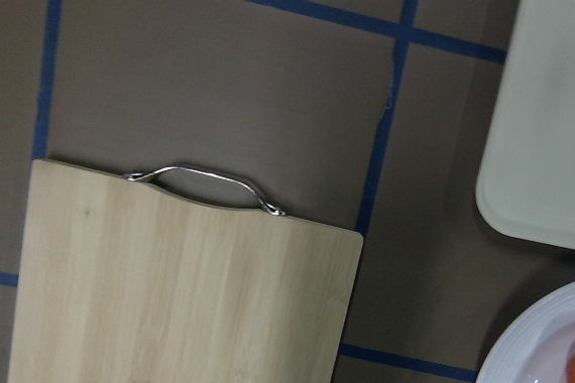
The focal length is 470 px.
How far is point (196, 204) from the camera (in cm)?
34.1
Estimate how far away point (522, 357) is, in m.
0.342
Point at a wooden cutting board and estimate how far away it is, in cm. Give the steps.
Pixel: (162, 301)
Endpoints: (15, 321), (333, 360)
Apparent span = √((333 − 15)² + (360 − 321)²) = 320 px
True span ≈ 24.3 cm
Distance = focal length × true span / apparent span = 470 × 24.3 / 320 = 35.7 cm
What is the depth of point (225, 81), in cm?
33.6
